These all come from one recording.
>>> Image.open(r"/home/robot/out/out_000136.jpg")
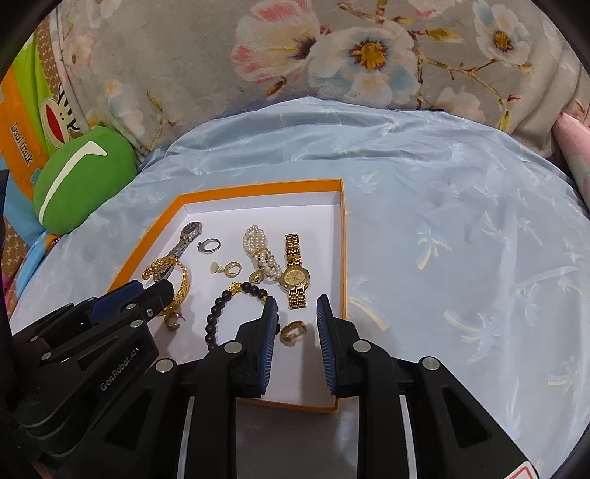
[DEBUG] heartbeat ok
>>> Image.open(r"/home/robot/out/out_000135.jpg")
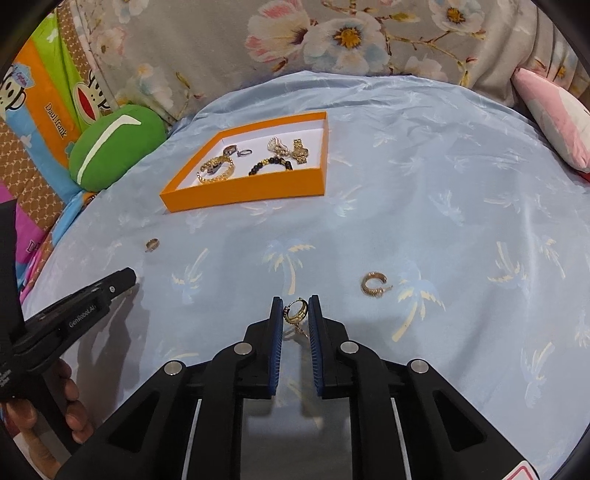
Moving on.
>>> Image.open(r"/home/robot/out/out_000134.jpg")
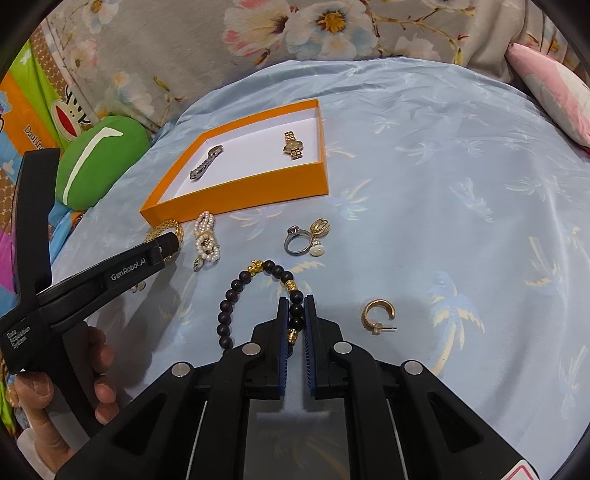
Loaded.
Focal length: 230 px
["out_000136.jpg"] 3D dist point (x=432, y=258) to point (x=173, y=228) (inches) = 11
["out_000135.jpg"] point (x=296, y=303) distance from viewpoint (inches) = 5
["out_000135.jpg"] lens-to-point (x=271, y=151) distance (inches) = 13
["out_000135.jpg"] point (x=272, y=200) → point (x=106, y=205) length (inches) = 18
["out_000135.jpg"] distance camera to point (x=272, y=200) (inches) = 9
